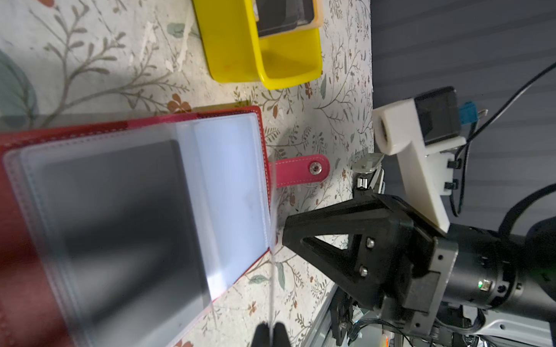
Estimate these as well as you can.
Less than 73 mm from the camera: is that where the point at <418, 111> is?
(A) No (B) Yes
A

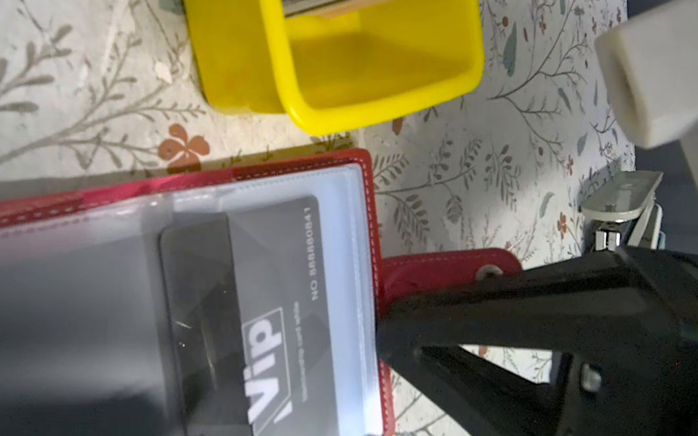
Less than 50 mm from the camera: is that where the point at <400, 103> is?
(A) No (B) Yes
A

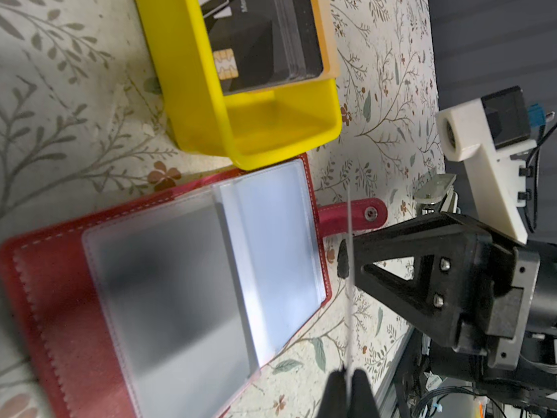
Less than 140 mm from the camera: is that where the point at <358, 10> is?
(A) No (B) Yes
A

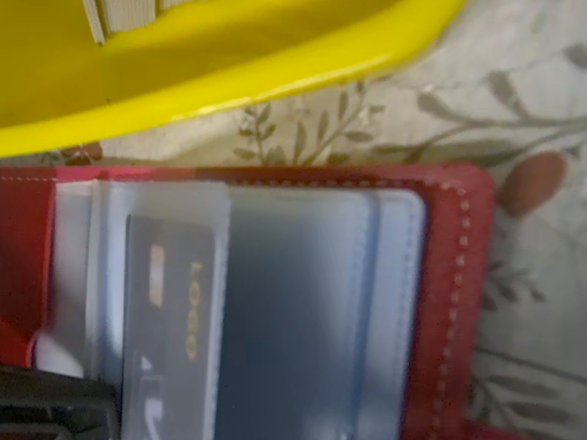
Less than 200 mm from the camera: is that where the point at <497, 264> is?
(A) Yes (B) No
A

